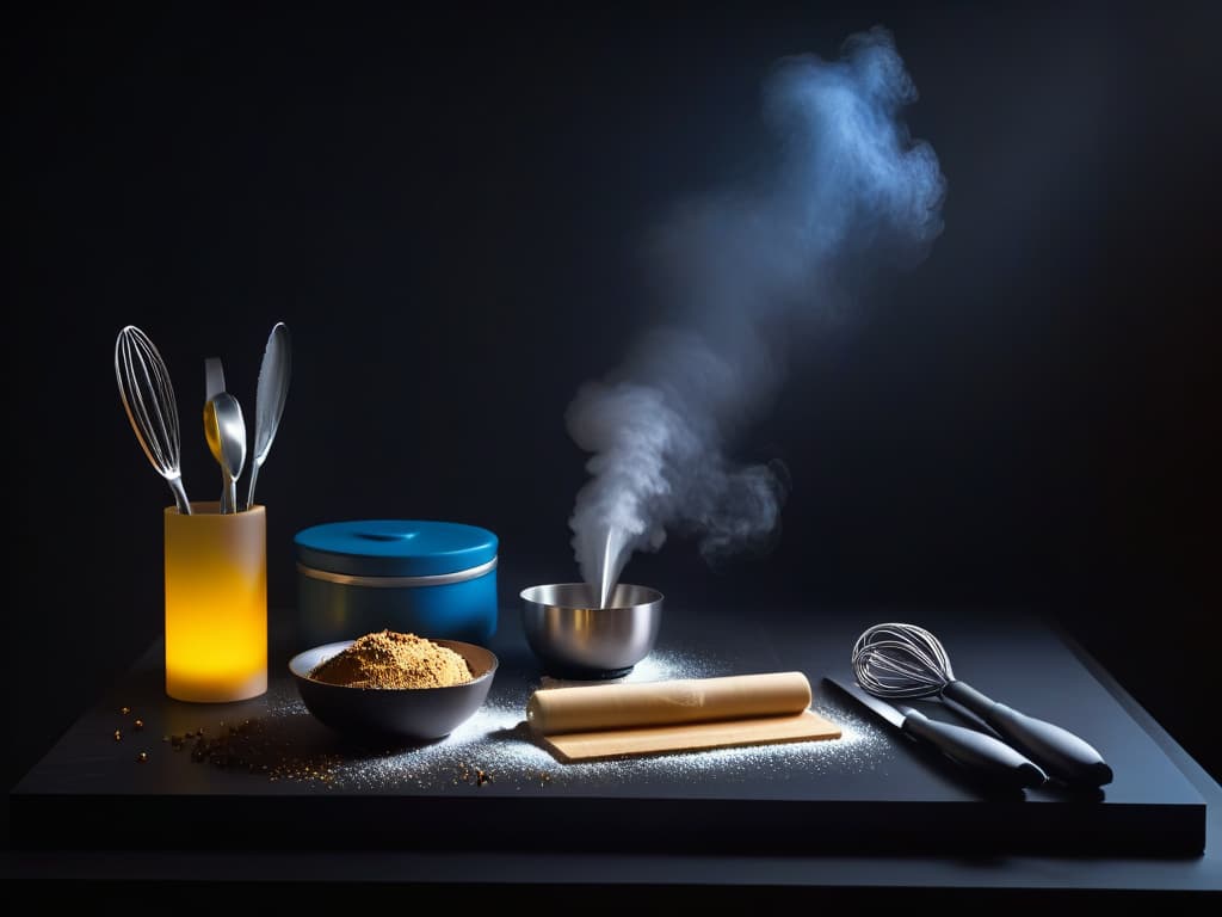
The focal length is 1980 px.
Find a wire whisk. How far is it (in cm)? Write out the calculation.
Pixel: (936, 677)
Endpoints: (858, 639), (1110, 780)
Apparent span = √((1110 - 858)² + (780 - 639)²) = 289 px
Physical span ≈ 24.5 cm
Distance = focal length · physical span / apparent span = 1980 · 24.5 / 289 = 167.9 cm
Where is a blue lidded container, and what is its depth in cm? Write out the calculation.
Pixel: (396, 580)
Endpoints: (298, 578), (494, 580)
Apparent span = √((494 - 298)² + (580 - 578)²) = 196 px
Physical span ≈ 16.9 cm
Distance = focal length · physical span / apparent span = 1980 · 16.9 / 196 = 170.7 cm
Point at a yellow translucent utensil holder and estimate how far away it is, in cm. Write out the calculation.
Pixel: (214, 603)
Endpoints: (214, 503), (214, 701)
Apparent span = 701 - 503 = 198 px
Physical span ≈ 16.2 cm
Distance = focal length · physical span / apparent span = 1980 · 16.2 / 198 = 162.0 cm
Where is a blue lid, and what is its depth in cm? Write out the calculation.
Pixel: (394, 547)
Endpoints: (298, 547), (494, 547)
Apparent span = 494 - 298 = 196 px
Physical span ≈ 17.1 cm
Distance = focal length · physical span / apparent span = 1980 · 17.1 / 196 = 172.7 cm
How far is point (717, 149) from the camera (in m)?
1.978
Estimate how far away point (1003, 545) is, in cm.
203.9
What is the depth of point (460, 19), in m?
1.957
